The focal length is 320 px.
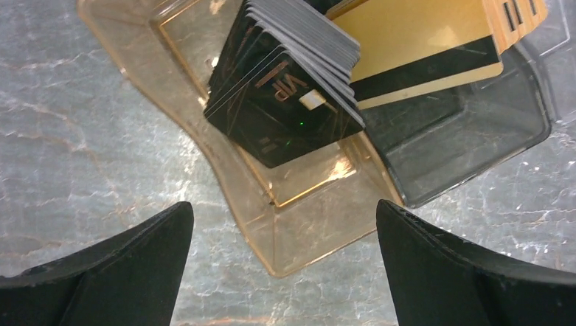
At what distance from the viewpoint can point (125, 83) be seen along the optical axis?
0.651 ft

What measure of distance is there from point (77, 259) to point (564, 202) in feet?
1.03

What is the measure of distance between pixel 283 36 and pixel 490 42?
0.09 meters

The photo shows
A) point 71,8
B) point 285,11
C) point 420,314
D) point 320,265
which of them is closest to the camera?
point 420,314

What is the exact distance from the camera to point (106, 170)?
21.5cm

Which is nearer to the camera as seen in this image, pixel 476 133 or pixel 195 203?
pixel 476 133

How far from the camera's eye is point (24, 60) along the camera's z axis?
0.19m

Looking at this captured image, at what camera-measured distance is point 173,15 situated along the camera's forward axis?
0.19 metres

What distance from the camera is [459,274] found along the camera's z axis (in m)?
0.08

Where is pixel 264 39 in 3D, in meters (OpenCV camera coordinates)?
(-0.010, -0.052, 0.136)

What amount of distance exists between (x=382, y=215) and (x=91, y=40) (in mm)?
192

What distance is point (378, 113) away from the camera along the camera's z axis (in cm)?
21.2

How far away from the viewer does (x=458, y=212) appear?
242 millimetres

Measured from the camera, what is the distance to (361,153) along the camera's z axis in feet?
0.72

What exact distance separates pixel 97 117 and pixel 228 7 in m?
0.11

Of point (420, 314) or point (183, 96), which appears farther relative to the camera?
point (183, 96)

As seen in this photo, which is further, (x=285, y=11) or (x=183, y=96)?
(x=183, y=96)

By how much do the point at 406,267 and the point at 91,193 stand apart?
0.21 meters

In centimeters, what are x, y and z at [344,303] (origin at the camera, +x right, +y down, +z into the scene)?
(4.7, 11.8, 26.4)

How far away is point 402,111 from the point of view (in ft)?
0.70

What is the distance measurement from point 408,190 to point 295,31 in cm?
10.3

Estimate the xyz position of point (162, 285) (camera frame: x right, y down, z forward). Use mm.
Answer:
(-44, 43, 111)

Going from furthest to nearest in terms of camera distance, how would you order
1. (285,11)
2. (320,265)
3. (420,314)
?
(320,265) → (285,11) → (420,314)
